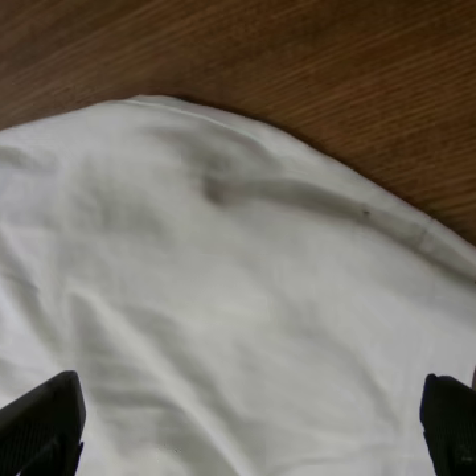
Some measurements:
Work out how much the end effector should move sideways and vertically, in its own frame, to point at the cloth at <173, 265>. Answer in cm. 4.2 cm to the left and 2.6 cm down.
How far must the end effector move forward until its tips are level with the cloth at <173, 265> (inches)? Around 4.3 in.
